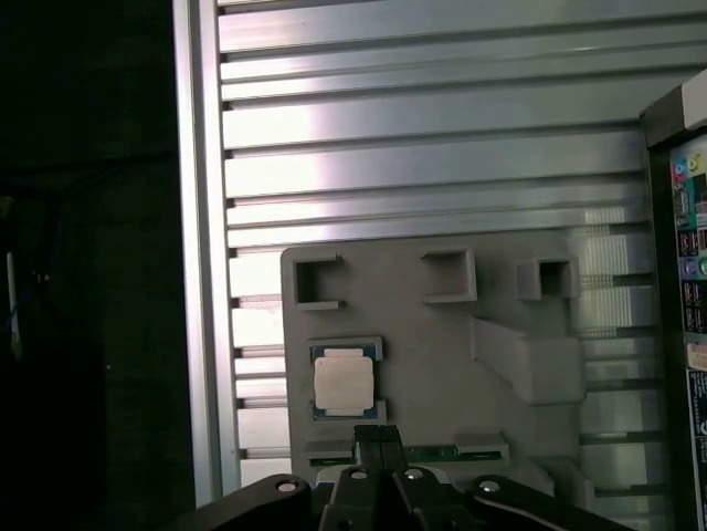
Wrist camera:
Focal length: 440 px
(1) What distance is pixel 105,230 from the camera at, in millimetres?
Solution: 1213
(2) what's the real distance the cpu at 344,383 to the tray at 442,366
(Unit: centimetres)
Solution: 7.6
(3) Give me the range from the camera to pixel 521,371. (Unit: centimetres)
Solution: 19.6
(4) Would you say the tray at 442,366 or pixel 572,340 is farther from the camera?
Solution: tray at 442,366
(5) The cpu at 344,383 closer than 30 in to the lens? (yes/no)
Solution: Yes.
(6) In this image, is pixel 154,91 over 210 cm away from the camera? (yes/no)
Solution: No.
